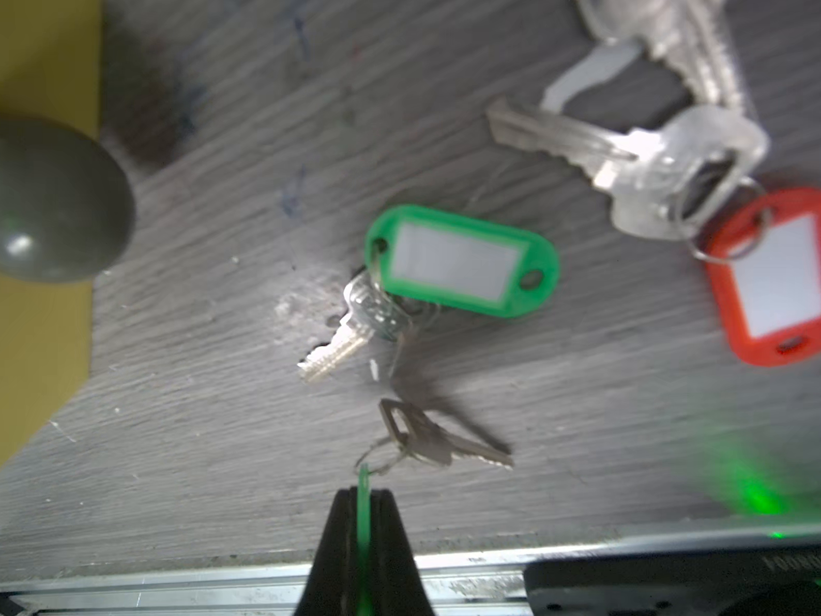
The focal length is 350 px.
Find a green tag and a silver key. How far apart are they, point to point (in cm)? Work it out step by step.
Green tag: pixel (449, 259), depth ≈ 8.6 cm
Silver key: pixel (645, 166), depth ≈ 7.2 cm
Gap across the image ≈ 4.1 cm
Depth gap = 8.6 − 7.2 = 1.4 cm
Distance = √(gap across the image² + depth gap²) = √(4.1² + 1.4²) = 4.3 cm
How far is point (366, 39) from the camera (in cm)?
6.9
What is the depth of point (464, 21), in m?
0.065
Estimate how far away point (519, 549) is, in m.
0.152
